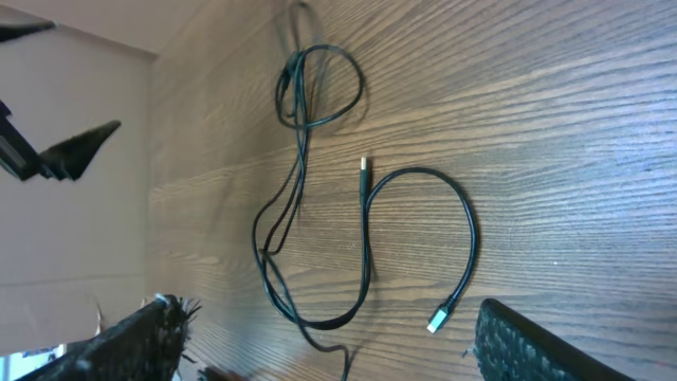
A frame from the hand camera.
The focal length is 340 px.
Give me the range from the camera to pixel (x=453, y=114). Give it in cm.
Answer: 30.1 cm
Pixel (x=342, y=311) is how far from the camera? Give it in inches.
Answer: 15.2 in
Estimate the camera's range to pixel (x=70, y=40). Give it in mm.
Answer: 833 mm
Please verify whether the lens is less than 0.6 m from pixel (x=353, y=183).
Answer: yes
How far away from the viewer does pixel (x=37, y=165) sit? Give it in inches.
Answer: 11.9 in
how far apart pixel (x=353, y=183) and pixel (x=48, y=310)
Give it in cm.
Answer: 82.3 cm
